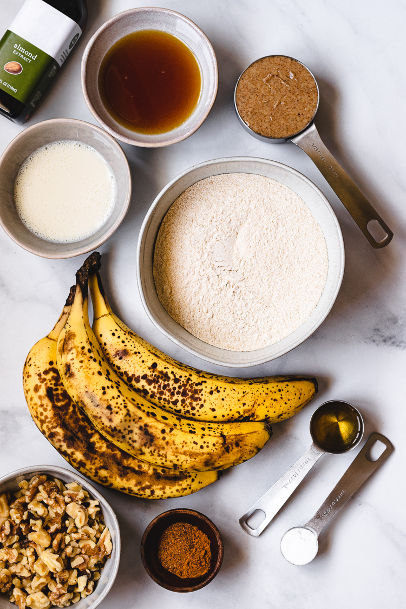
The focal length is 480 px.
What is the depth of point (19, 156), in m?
0.376
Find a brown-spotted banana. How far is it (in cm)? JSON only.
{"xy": [189, 380], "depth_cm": 36.2}
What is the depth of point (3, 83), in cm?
36.6
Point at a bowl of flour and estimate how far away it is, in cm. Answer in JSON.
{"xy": [239, 259], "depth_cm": 36.4}
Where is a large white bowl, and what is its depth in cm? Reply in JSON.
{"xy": [239, 167], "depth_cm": 37.0}
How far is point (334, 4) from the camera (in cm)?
39.4
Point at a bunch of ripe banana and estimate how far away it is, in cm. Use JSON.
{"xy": [145, 403], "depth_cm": 34.9}
